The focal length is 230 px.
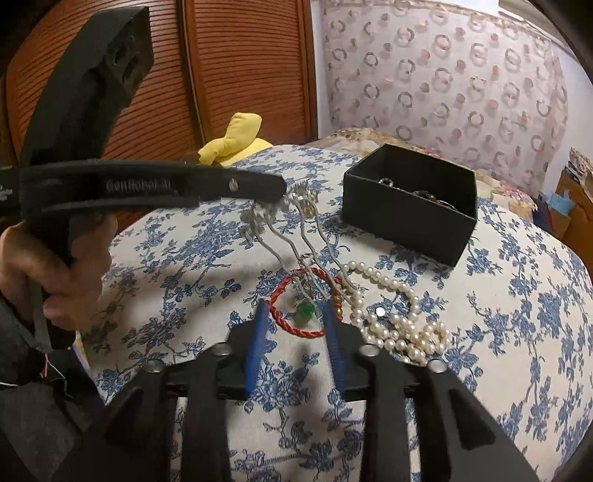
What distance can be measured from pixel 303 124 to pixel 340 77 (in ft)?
3.550

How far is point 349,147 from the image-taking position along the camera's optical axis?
111.7 cm

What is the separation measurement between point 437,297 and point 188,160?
0.628 metres

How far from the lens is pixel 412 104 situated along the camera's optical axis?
4.878 ft

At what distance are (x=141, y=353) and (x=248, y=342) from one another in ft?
0.419

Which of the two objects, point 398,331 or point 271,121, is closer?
point 398,331

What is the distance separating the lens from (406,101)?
150.5cm

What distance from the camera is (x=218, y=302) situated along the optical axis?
17.6 cm

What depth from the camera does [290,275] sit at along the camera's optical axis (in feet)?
0.630

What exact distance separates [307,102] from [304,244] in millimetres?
1299

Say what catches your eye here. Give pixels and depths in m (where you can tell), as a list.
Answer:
- red cord bracelet (297, 302)
- bed (519, 297)
- silver hair comb (297, 230)
- black box (410, 206): 0.175 m

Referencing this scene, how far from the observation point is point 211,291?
0.607ft

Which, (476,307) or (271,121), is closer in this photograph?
(476,307)

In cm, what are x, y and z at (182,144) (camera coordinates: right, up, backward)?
(-44.1, 41.5, -74.9)

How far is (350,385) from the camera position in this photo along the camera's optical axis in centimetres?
6.4

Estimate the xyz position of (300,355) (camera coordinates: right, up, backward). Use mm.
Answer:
(3, -70, -141)

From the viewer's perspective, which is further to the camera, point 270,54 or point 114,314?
point 270,54

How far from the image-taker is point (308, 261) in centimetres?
20.1
